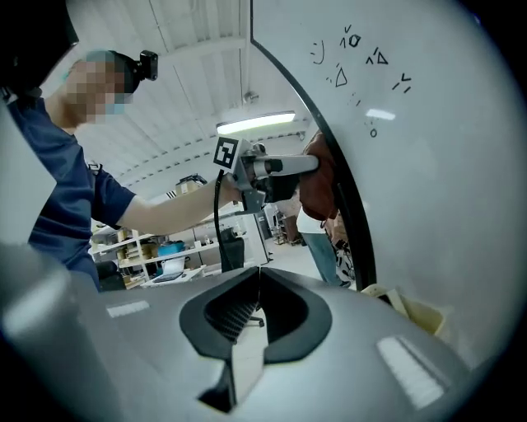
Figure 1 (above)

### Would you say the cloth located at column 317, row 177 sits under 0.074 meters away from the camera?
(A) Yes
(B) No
(B)

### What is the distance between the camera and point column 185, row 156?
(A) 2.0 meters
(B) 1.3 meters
(A)

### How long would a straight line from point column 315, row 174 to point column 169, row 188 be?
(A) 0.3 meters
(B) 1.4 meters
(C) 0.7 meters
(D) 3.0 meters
(D)

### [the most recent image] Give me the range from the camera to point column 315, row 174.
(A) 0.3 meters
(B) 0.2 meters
(B)

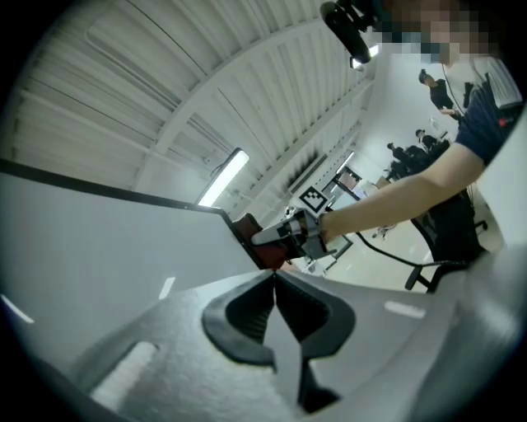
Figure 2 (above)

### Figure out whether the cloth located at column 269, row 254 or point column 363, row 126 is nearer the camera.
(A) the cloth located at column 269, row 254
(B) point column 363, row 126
(A)

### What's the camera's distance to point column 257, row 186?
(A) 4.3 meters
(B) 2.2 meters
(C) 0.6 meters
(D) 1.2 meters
(B)

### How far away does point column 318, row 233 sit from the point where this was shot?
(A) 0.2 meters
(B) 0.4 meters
(A)

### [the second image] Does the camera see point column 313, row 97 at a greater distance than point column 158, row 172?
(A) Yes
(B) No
(A)

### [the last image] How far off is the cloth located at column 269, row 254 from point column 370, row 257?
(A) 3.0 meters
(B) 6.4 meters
(A)

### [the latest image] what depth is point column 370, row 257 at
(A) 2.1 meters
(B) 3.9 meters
(A)

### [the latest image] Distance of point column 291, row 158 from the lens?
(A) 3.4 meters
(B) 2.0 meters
(B)

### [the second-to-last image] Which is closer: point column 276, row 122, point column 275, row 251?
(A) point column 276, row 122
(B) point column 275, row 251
(A)

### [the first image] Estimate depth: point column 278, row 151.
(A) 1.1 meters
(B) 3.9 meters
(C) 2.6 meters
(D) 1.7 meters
(C)

